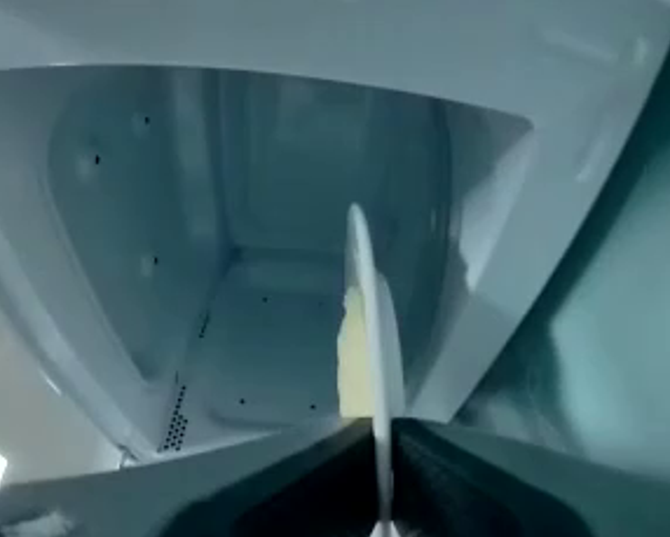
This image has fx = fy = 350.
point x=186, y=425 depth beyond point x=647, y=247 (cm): 18.1
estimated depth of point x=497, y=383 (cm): 17.6
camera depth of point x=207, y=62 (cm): 6.7
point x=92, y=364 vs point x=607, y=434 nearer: point x=607, y=434
